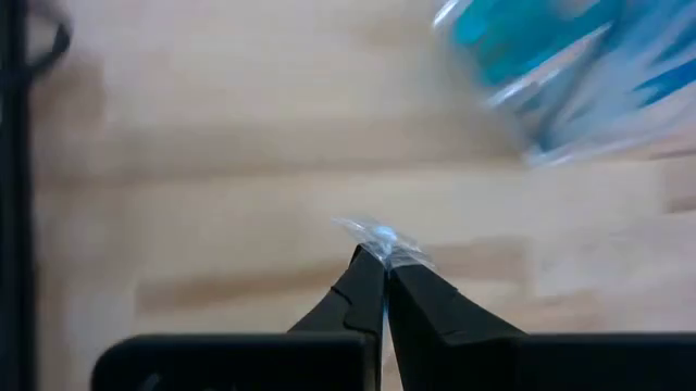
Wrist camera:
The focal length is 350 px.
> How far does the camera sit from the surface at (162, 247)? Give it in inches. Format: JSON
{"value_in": 7.3}
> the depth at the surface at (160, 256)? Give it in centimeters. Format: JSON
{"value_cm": 18.5}
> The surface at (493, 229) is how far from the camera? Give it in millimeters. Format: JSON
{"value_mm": 227}
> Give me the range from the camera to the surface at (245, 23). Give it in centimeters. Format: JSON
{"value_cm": 20.8}
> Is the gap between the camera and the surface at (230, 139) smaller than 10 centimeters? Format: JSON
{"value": false}
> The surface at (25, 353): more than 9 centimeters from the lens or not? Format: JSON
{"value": true}
